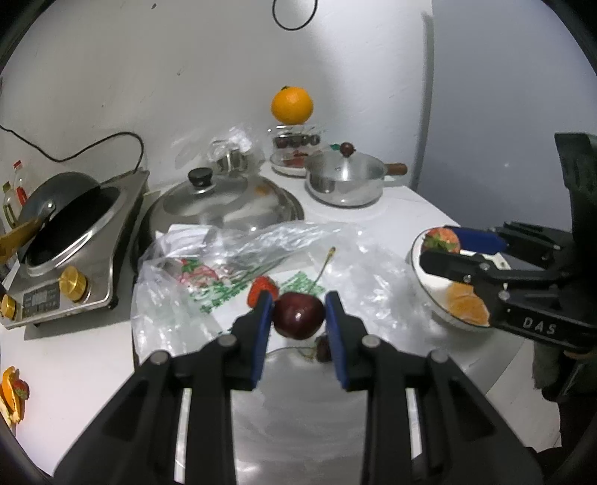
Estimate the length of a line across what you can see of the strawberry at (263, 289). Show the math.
True size: about 3.4 cm
Edge pixels: (248, 295), (276, 285)
Size in pixels = sqrt((276 - 248)^2 + (295 - 285)^2) = 30 px
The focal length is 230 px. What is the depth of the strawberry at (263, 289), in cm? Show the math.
Depth = focal length * true size / size in pixels = 230 * 3.4 / 30 = 26.1 cm
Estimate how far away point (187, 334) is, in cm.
17.6
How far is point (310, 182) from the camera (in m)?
0.421
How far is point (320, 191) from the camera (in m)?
0.409
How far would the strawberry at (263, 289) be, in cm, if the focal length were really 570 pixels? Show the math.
Depth = focal length * true size / size in pixels = 570 * 3.4 / 30 = 64.6 cm
